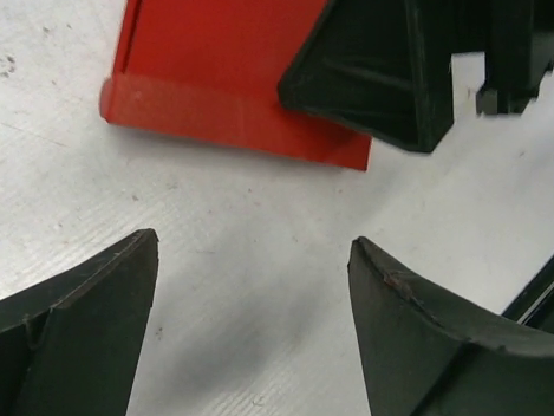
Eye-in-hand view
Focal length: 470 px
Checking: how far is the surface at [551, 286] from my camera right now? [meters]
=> 0.27 meters
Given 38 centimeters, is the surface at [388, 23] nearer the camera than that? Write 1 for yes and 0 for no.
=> 1
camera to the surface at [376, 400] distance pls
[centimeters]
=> 11 centimeters
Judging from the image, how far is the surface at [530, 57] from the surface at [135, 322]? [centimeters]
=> 13 centimeters
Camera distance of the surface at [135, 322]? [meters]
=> 0.13 meters
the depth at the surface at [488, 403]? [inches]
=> 2 inches
